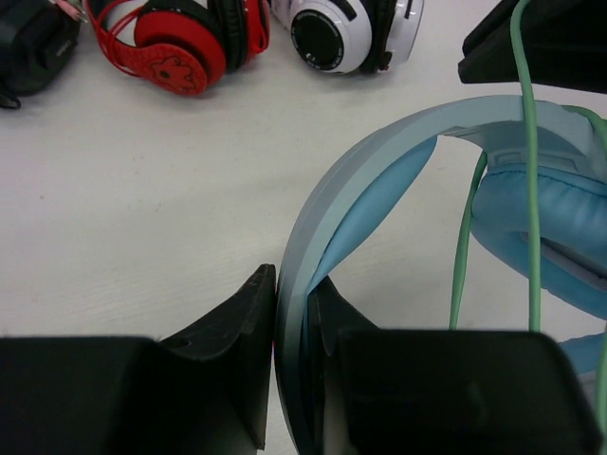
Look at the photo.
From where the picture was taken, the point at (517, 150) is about 147 mm away.
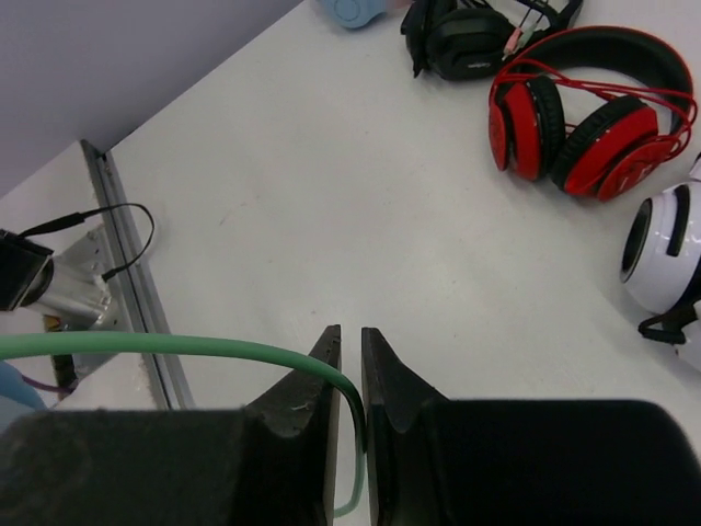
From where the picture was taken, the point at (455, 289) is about 407 mm away.
